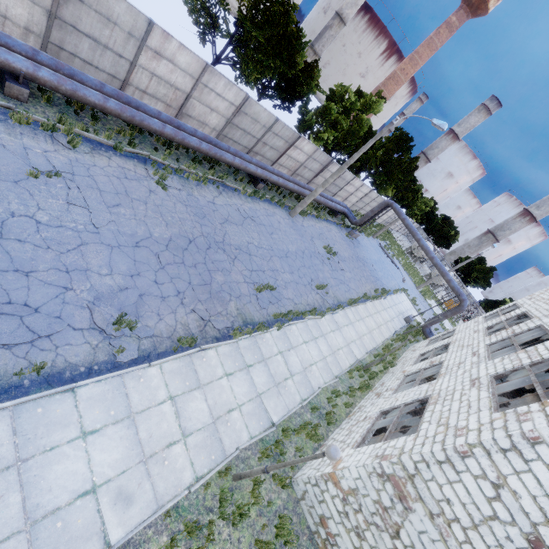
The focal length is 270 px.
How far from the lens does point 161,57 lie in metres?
12.5

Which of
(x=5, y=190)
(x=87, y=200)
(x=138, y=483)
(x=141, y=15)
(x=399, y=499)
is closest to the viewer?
(x=138, y=483)

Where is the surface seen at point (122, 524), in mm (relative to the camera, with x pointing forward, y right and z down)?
(5281, -2929, 4811)

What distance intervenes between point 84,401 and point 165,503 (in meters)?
2.86

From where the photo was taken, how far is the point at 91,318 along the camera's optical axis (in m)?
6.99

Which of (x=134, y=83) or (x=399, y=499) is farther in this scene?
(x=134, y=83)

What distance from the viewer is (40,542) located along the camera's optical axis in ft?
15.0

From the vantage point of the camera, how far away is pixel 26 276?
6500 mm

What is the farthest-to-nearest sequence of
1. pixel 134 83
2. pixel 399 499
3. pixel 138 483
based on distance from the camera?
pixel 134 83 > pixel 399 499 > pixel 138 483

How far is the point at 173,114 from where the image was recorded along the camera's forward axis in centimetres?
1498

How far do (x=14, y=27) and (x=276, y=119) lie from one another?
41.7 feet

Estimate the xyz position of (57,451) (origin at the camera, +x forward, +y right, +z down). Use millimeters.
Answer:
(5270, -4174, 3400)

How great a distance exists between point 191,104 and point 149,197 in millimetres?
7387

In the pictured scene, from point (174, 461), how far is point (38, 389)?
3.35 m

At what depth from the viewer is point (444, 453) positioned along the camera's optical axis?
5988 millimetres

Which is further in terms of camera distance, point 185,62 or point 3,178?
point 185,62

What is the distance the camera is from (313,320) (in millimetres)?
14570

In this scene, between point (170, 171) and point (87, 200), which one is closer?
point (87, 200)

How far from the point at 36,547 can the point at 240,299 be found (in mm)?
8097

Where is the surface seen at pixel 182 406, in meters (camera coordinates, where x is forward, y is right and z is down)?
(7.34, -2.46, 3.52)

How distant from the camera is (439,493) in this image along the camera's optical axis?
6.05m

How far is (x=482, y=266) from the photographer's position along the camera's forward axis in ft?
192

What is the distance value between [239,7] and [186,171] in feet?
28.0
